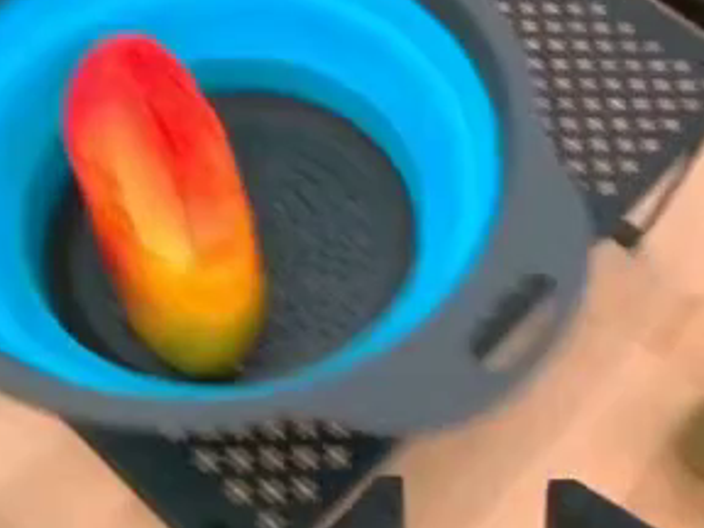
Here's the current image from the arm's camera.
Does the large red-yellow fruit at x=162, y=201 measure over 25 mm across?
[A] No [B] Yes
Answer: [B]
left or right: which way should the large red-yellow fruit at x=162, y=201 move to be centred horizontally in the shot?
[A] left [B] right
Answer: [B]
